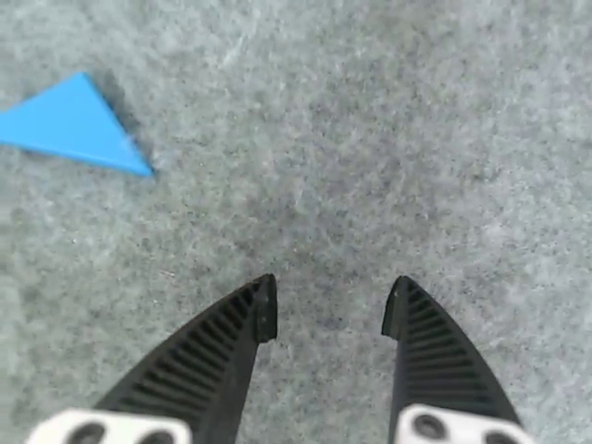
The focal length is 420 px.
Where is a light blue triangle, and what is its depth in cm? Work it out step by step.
Pixel: (75, 129)
Edge pixels: (73, 158), (90, 79)
Span in the image = sqrt((90 - 73)^2 + (158 - 79)^2) = 81 px
Actual span ≈ 2.3 cm
Depth = focal length * actual span / span in the image = 420 * 2.3 / 81 = 11.9 cm
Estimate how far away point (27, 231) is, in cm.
12.5
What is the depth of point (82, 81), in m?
0.119
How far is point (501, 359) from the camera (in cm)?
14.8
